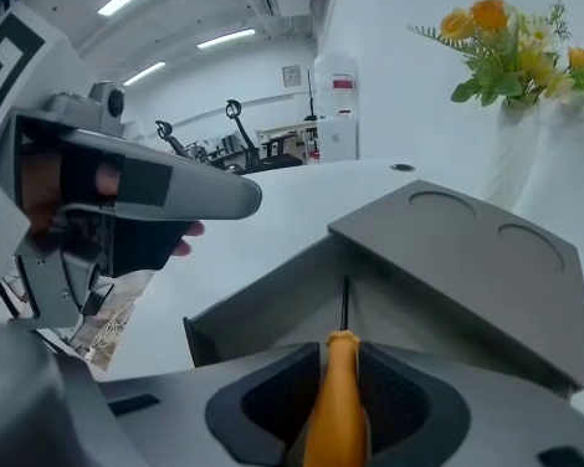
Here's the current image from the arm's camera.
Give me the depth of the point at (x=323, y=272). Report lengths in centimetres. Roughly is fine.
18 centimetres

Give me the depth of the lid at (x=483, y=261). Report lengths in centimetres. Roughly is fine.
9 centimetres

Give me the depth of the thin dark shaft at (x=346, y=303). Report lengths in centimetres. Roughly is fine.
14 centimetres

